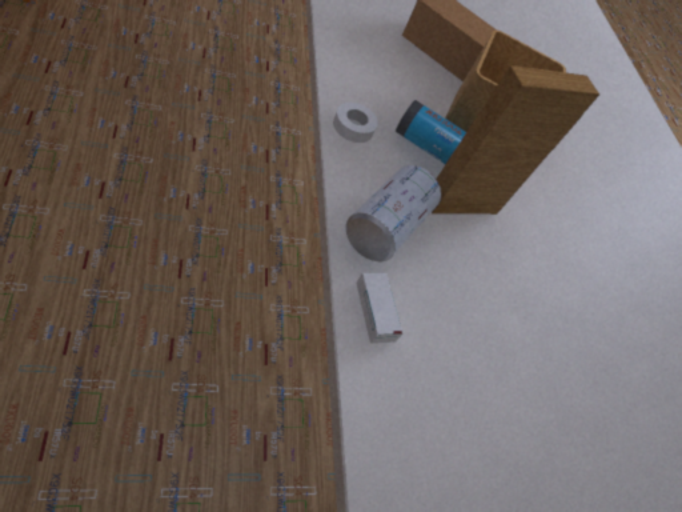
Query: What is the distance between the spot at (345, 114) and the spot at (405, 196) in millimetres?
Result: 190 millimeters
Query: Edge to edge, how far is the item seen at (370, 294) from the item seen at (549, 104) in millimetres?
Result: 144 millimeters
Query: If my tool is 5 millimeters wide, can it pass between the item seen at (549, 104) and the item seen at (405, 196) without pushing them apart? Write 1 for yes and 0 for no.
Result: 1
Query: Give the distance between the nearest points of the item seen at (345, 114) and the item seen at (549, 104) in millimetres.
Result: 113 millimeters
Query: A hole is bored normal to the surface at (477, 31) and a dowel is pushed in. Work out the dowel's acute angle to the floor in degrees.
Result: 89 deg
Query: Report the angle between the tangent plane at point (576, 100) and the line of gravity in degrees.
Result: 0 deg
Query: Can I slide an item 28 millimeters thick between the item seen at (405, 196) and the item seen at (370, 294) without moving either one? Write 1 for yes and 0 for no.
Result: 0
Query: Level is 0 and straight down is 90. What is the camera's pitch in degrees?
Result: 52 deg
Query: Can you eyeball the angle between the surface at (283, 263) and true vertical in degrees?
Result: 90 deg
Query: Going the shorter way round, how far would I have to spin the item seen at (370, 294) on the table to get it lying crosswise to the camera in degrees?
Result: 79 deg
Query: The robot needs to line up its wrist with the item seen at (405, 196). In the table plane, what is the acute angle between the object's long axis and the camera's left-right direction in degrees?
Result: 54 deg
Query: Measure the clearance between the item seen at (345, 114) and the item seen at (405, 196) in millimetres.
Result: 86 millimeters
